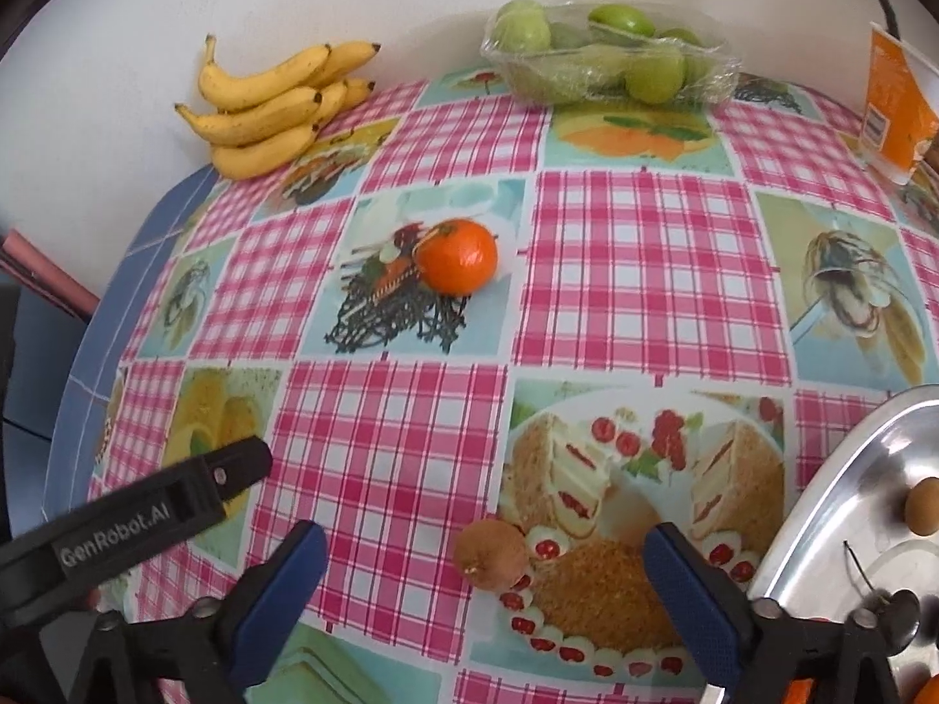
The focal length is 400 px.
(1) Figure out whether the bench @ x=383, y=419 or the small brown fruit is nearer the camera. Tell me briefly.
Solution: The small brown fruit, by the look of it.
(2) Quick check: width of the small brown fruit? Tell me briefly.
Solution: About 2.4 centimetres, judging by the image.
